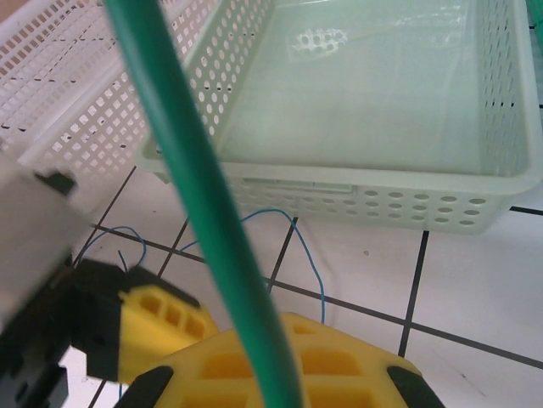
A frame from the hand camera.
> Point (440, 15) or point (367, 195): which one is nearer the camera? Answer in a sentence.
Checking point (440, 15) against point (367, 195), the one with less depth is point (367, 195).
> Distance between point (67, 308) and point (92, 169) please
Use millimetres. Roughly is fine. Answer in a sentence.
Point (67, 308) and point (92, 169) are 212 millimetres apart.
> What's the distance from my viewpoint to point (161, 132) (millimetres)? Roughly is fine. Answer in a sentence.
The camera sees point (161, 132) at a depth of 37 millimetres.
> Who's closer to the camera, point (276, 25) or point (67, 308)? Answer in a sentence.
Comparing point (276, 25) and point (67, 308), the smaller distance from the camera belongs to point (67, 308).
